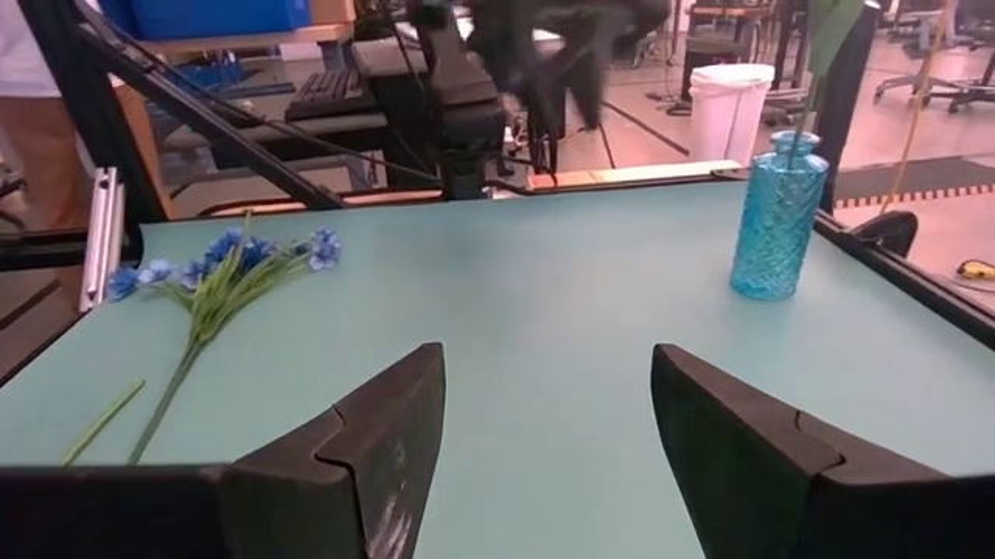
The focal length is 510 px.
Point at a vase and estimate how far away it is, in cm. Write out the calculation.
Location: (789, 170)
Opposite edges: (757, 298), (796, 141)
Size in the image = √((796 - 757)² + (298 - 141)²) = 162 px
Real size ≈ 12.9 cm
Depth = focal length · real size / size in the image = 510 · 12.9 / 162 = 40.6 cm
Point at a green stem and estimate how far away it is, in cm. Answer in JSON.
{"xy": [195, 347], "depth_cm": 40.9}
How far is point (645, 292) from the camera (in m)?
0.446
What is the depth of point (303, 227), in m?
0.571
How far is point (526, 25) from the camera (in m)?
0.317
